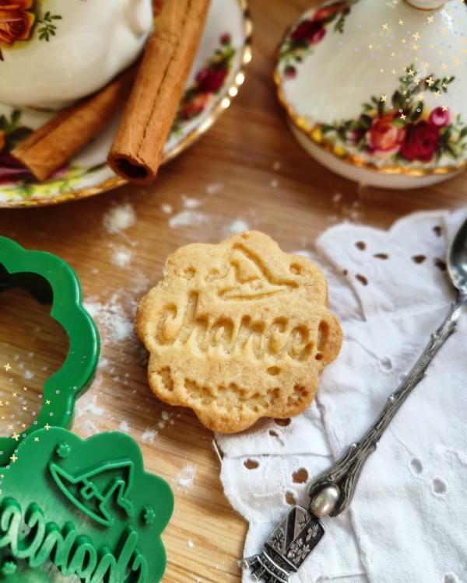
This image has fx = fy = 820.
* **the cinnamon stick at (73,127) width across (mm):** 14
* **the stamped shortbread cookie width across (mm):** 59
